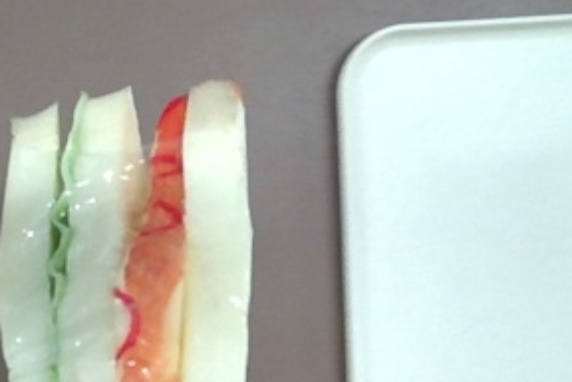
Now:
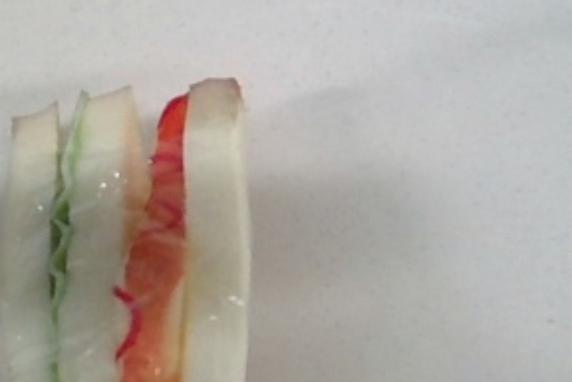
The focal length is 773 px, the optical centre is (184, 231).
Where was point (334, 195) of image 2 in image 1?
[554, 215]
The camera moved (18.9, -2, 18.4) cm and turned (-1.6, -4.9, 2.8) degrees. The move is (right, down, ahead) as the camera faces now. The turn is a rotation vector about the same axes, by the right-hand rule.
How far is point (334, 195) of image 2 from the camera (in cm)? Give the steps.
In image 1: (554, 215)
Lens distortion: small
Corrected for the turn = (554, 215) rotated by (1.6, 4.9, -2.8) degrees = (638, 172)
Parallax in x = 638 - 334 = 304 px
Pixels from centre = 638 - 184 = 454 px
Depth = (focal length * move right - pixels from centre * move ahead) / parallax = (773 * 18.9 - 454 * 18.4) / 304 = (14609.7 - 8353.6) / 304 = 6256.1 / 304 = 20.6 cm
